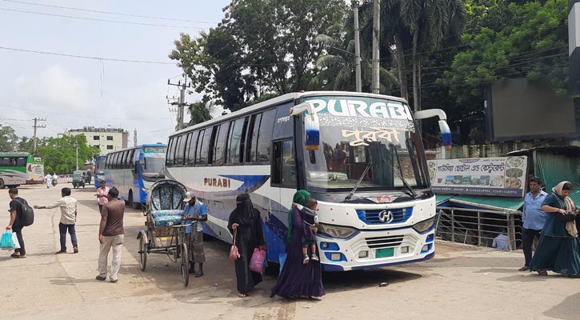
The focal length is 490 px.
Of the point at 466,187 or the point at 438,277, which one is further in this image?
the point at 466,187

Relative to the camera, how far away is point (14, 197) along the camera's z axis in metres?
11.1

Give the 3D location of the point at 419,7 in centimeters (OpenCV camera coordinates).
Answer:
(751, -883, 2850)

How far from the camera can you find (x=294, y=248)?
7.07 meters

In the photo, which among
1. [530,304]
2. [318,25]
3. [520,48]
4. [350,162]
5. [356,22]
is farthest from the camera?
[318,25]

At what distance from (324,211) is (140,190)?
17195 millimetres

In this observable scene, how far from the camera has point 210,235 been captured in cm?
1389

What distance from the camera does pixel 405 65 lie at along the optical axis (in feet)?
107

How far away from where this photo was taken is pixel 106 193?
17.2 metres

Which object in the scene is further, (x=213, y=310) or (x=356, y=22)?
(x=356, y=22)

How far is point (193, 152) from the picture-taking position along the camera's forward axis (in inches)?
536

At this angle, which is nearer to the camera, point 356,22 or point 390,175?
point 390,175

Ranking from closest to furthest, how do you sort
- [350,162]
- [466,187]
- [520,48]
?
1. [350,162]
2. [466,187]
3. [520,48]

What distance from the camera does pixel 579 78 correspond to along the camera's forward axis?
13453mm

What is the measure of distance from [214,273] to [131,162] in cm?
1588

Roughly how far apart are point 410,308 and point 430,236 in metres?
1.92

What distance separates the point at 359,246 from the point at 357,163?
1268 millimetres

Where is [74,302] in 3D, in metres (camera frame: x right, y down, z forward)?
(-3.29, 2.17, 7.52)

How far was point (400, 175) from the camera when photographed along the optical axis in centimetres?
794

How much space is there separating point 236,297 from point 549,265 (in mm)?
5192

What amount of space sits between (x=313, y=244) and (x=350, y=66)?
2689 centimetres

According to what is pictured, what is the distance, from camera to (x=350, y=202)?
7285 mm

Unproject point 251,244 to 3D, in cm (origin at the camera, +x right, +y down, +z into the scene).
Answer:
(-60, 132, 768)
